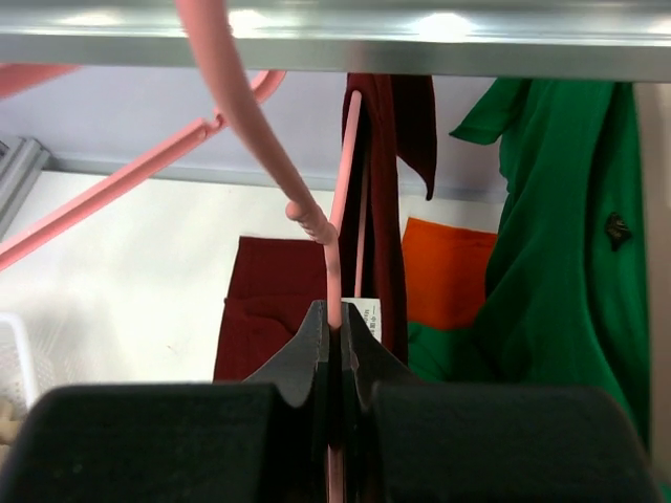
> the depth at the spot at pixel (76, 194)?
Maybe 69.3 cm.
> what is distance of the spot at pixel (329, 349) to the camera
Roughly 9.8 cm from the viewpoint.
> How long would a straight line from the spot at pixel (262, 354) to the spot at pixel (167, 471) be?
approx 52.6 cm
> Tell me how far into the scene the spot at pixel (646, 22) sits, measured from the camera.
That's 8.4 cm.
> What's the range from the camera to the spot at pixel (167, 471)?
It's roughly 3.0 cm from the lens.
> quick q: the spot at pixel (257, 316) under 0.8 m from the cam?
yes
